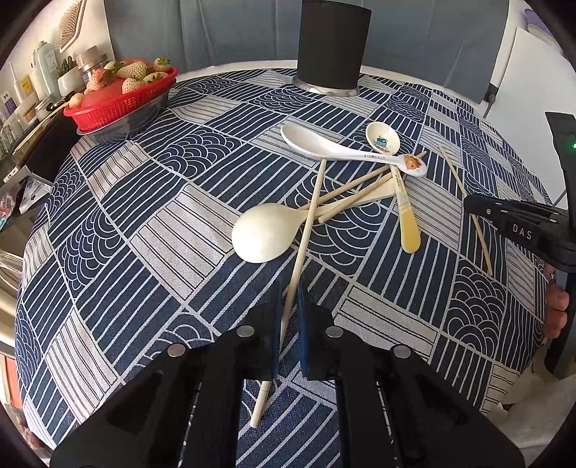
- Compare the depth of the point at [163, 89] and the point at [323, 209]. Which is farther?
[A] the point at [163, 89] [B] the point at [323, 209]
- [A] the point at [163, 89]
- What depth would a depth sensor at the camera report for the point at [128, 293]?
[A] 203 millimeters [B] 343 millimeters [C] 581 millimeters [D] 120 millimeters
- [D] 120 millimeters
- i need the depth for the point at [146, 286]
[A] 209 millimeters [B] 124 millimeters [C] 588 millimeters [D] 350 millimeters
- [B] 124 millimeters
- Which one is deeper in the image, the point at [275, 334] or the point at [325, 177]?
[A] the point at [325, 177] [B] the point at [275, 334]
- [A] the point at [325, 177]
